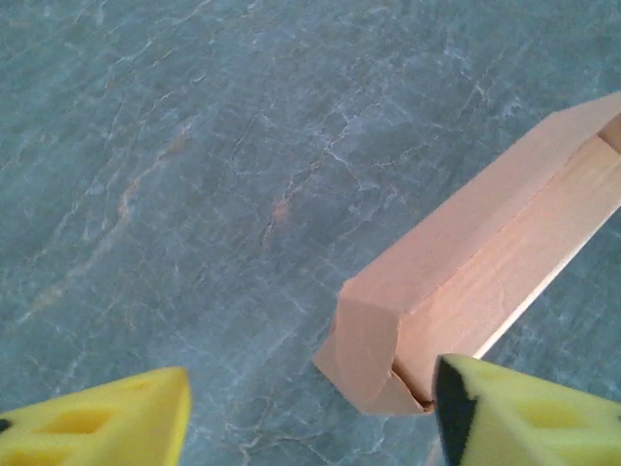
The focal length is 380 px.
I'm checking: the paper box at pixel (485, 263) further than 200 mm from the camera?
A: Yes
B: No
B
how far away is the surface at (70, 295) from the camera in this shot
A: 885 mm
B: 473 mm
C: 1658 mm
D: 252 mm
D
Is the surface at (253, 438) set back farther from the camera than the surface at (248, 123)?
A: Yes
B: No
B
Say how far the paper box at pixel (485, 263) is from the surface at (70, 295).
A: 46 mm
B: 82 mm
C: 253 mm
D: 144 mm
C
